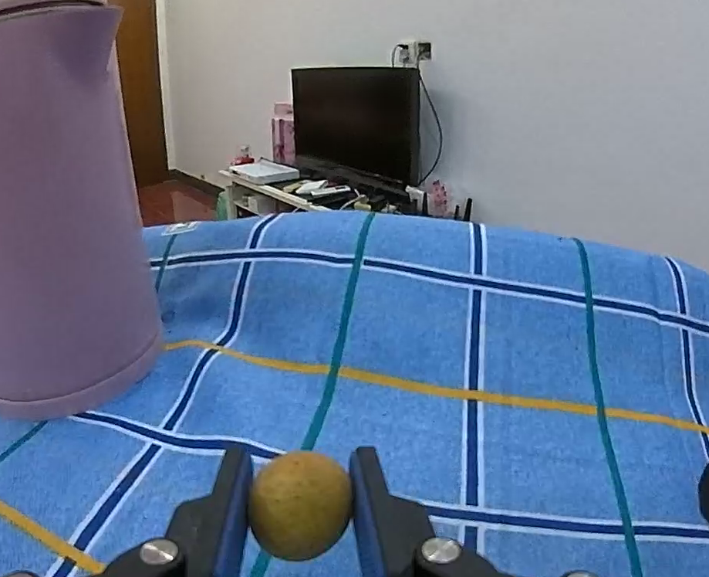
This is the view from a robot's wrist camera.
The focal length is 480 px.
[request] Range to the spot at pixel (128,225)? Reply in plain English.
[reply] The spot at pixel (128,225) appears at a camera distance of 0.246 meters.
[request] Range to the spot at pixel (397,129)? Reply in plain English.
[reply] The spot at pixel (397,129) appears at a camera distance of 1.675 meters.
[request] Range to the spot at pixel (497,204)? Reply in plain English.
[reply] The spot at pixel (497,204) appears at a camera distance of 1.566 meters.
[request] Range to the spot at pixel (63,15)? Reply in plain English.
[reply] The spot at pixel (63,15) appears at a camera distance of 0.162 meters.
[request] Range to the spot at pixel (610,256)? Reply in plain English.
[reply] The spot at pixel (610,256) appears at a camera distance of 0.302 meters.
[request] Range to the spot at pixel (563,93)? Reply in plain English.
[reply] The spot at pixel (563,93) appears at a camera distance of 1.258 meters.
